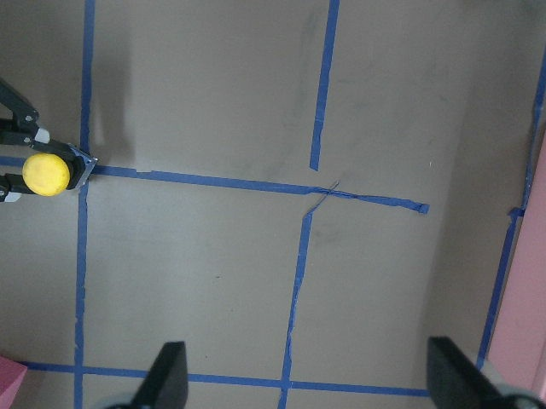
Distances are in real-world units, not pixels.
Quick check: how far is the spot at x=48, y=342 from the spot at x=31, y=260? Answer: 9.9cm
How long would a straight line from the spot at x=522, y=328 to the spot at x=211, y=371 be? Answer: 34.9cm
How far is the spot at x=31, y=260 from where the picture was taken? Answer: 43.3cm
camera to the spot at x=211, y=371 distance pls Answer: 46.8cm
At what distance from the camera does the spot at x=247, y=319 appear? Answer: 45.8cm
